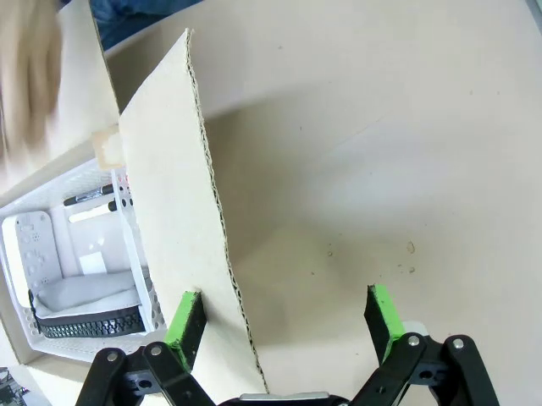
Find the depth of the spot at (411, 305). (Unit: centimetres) Close to 26.9 centimetres.
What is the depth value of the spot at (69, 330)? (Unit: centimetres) Estimated at 28.8 centimetres.
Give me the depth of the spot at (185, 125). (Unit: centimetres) Maybe 12.3 centimetres.
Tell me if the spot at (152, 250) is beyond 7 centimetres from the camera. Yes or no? yes
